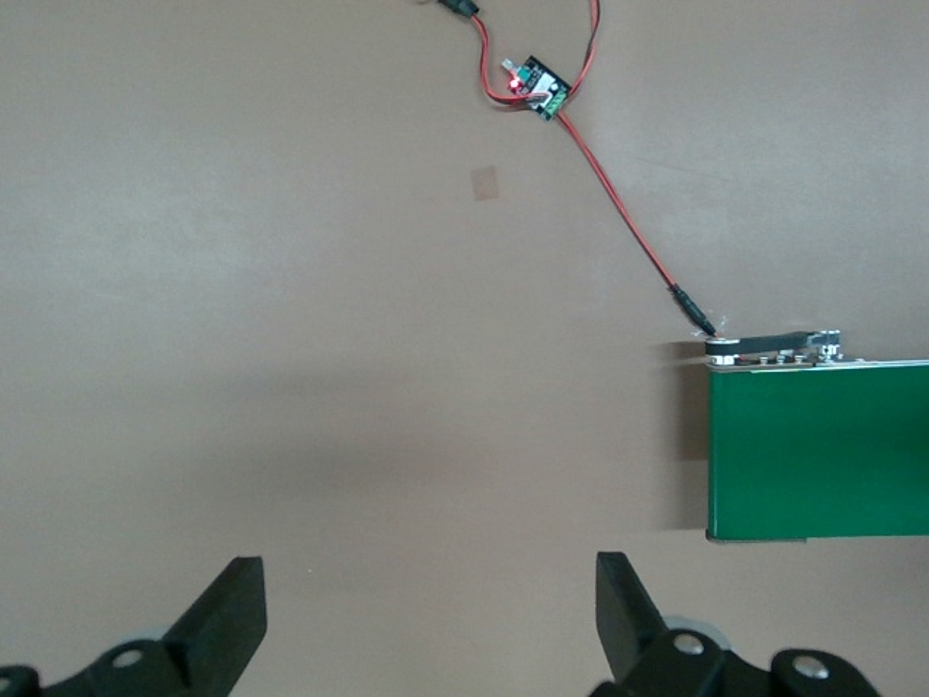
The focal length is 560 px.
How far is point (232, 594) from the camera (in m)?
0.13
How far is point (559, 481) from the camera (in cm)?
56.2
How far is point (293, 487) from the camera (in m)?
0.58
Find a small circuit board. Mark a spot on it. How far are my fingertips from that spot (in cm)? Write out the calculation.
Where the fingertips would meet: at (433, 567), depth: about 16.4 cm
Small circuit board: at (530, 79), depth: about 50.3 cm
Ahead = object depth - fingertip depth = 50.3 - 16.4 = 33.9 cm
Right of the fingertips: about 6.6 cm
Down from the fingertips: about -31.0 cm
Straight-line distance = sqrt(ahead^2 + right^2 + down^2) = sqrt(33.9^2 + 6.6^2 + (-31.0)^2) = 46.4 cm
